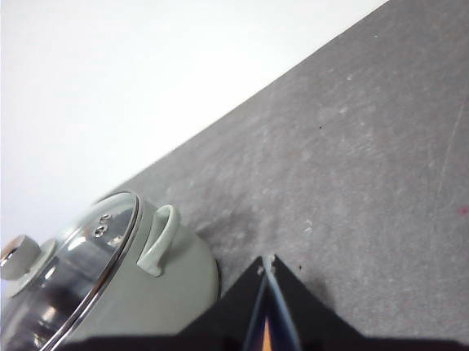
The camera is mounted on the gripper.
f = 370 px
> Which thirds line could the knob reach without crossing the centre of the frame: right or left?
left
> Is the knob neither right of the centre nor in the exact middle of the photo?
yes
